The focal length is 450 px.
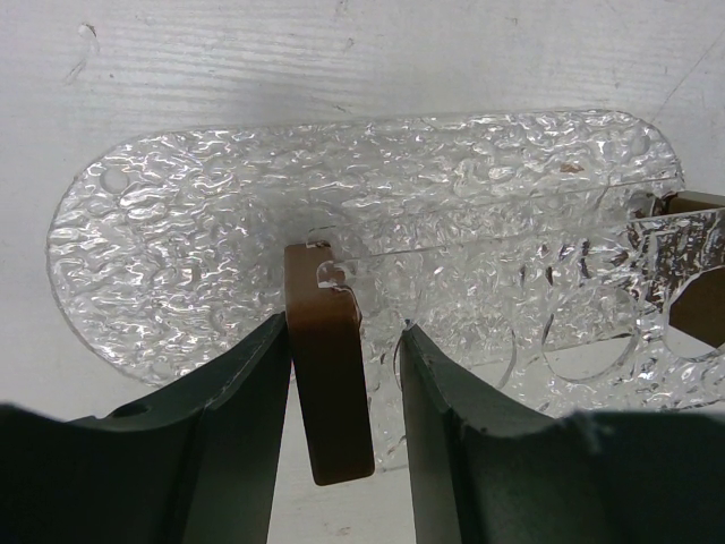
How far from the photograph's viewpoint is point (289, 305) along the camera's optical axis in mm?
123

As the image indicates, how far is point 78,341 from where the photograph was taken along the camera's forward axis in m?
0.190

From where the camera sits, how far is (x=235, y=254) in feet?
0.620

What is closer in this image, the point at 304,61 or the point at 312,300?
the point at 312,300

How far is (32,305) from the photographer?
7.13 inches

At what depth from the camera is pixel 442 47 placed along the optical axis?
177 mm

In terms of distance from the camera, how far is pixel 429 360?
0.337ft

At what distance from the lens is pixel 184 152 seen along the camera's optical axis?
0.172 meters

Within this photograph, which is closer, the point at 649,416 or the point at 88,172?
the point at 649,416

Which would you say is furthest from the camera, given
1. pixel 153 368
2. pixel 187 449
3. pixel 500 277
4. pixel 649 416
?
pixel 153 368

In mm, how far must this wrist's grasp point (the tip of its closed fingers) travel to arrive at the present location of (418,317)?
25

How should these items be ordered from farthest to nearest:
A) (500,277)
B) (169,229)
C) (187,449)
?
1. (169,229)
2. (500,277)
3. (187,449)

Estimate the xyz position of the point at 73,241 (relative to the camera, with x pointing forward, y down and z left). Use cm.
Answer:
(17.5, -1.4, 11.4)

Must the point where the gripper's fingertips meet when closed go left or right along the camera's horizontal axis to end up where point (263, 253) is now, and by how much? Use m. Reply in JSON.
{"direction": "left", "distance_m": 0.036}

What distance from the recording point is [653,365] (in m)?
0.180

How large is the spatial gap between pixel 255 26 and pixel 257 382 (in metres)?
0.133

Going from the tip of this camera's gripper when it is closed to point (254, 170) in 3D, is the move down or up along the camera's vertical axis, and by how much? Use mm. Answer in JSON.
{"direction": "up", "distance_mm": 60}

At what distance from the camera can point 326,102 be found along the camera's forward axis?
0.176 m

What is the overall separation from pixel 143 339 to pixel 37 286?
4.6cm

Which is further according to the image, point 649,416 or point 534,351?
point 534,351

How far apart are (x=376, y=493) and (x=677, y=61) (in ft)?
0.865

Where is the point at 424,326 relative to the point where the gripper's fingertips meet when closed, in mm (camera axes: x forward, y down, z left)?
(5, 0, -27)

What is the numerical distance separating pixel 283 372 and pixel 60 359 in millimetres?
127

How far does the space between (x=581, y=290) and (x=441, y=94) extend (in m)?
0.096

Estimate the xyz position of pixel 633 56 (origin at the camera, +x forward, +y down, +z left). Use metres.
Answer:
(0.193, -0.097, -0.120)

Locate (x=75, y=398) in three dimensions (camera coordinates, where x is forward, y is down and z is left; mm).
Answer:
(199, 55, 129)

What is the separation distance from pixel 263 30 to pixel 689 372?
218 millimetres
